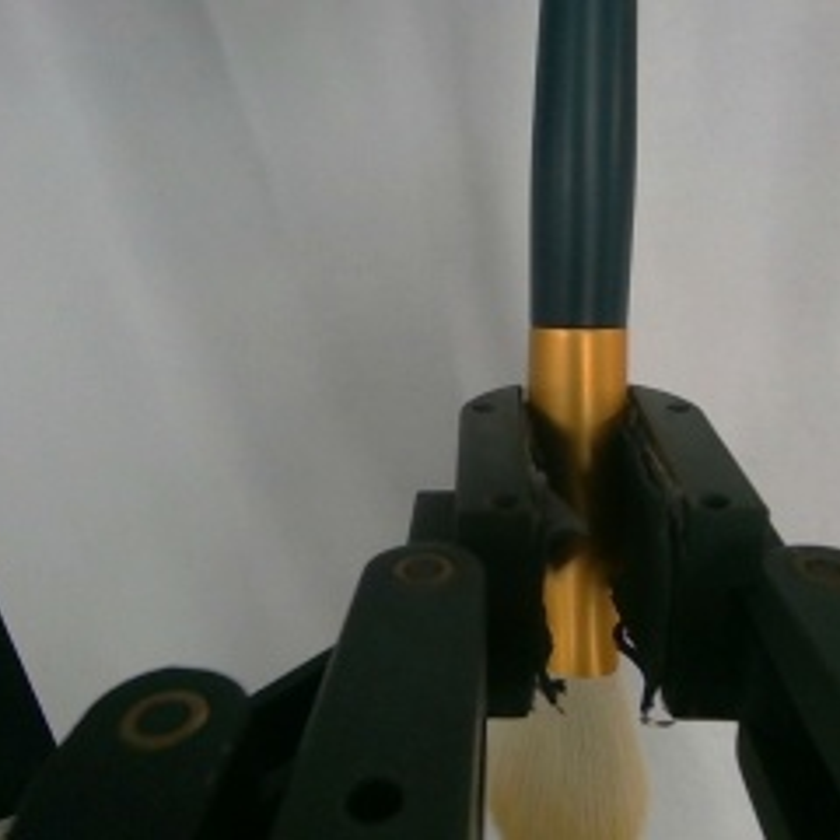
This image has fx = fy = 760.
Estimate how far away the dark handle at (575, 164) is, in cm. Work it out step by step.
Actual size: about 1.2 cm
Opposite edges: (533, 164), (631, 164)
Size in pixels = 631 - 533 = 98 px
Depth = focal length * actual size / size in pixels = 760 * 1.2 / 98 = 9.3 cm
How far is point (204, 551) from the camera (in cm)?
19.0
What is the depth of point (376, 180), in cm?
17.0
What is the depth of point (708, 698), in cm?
8.0
